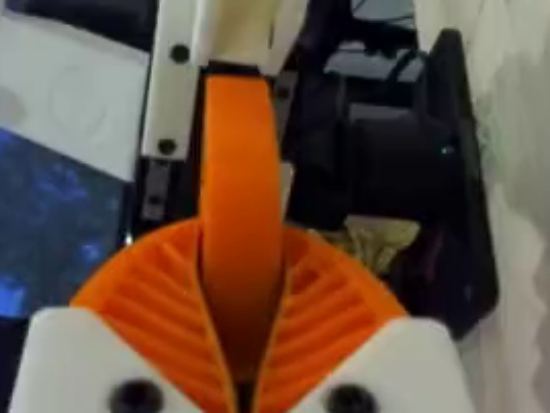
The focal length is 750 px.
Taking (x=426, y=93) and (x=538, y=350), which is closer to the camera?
(x=538, y=350)

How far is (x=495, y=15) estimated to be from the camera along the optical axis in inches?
17.96

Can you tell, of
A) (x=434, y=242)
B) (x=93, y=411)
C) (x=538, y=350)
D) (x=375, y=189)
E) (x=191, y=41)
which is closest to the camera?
(x=93, y=411)

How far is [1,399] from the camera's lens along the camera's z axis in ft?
6.289

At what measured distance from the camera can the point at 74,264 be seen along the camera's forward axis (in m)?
2.361

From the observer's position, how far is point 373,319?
166 millimetres

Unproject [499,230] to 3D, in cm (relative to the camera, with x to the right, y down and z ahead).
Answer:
(12.4, 1.3, 42.4)

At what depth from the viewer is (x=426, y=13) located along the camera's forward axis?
584mm

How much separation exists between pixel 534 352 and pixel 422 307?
0.127 metres

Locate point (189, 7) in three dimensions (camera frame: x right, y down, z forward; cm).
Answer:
(-3.3, -7.6, 28.2)

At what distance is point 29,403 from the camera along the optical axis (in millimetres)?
134

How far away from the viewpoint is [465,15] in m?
0.505

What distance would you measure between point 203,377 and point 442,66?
15.41 inches

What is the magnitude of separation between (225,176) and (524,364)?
26.1cm

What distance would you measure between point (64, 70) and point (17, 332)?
1808 mm

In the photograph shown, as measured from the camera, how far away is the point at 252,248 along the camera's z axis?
0.569ft

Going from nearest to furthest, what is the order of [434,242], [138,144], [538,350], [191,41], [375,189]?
[191,41] → [138,144] → [538,350] → [375,189] → [434,242]

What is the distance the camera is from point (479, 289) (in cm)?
42.1

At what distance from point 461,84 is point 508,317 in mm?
158

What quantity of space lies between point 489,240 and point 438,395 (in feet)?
1.001

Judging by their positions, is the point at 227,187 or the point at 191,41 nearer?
the point at 227,187

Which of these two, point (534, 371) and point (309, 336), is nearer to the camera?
point (309, 336)

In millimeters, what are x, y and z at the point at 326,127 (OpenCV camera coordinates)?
(27, -42, 403)
